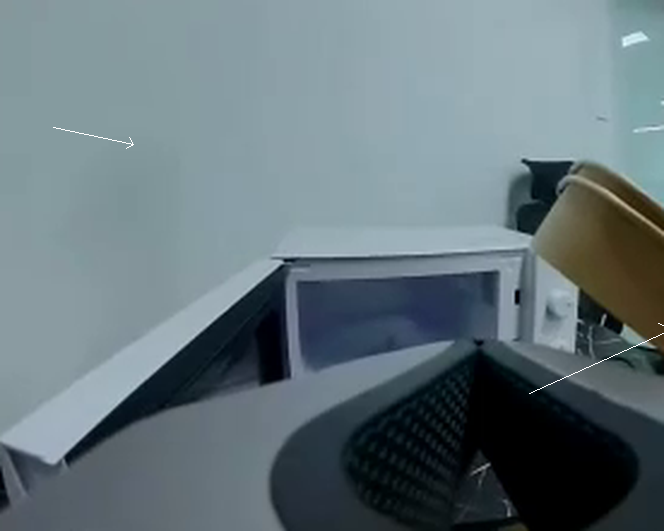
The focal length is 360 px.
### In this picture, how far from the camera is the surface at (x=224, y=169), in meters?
It's about 1.028 m away.

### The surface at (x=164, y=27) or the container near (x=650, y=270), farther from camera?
The surface at (x=164, y=27) is more distant.

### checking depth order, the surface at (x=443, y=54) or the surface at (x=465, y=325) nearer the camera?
The surface at (x=465, y=325) is closer.

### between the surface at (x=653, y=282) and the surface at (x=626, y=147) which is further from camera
I'd go with the surface at (x=626, y=147).

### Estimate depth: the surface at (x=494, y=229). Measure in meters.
Depth: 0.652 m.

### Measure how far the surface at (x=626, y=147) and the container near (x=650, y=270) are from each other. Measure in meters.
About 1.755 m apart.

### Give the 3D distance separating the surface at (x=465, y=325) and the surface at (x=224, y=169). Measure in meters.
It's about 0.764 m.

